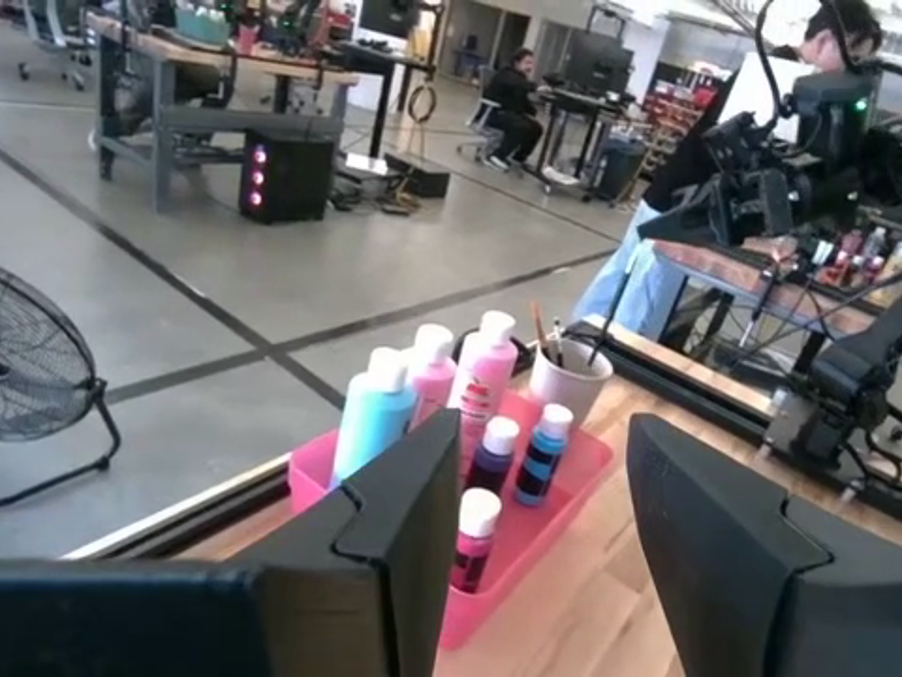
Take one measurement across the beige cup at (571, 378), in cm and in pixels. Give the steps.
Actual size ≈ 7.4 cm
Edges: (537, 358), (598, 395)
Size in pixels = √((598 − 537)² + (395 − 358)²) = 71 px
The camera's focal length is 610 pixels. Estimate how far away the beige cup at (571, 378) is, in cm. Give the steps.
Distance = focal length × actual size ÷ size in pixels = 610 × 7.4 ÷ 71 = 63.6 cm
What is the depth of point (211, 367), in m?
2.13
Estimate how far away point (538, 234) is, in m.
4.83
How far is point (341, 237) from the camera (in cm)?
366.6
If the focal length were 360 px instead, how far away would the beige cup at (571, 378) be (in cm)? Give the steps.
Distance = focal length × actual size ÷ size in pixels = 360 × 7.4 ÷ 71 = 37.5 cm
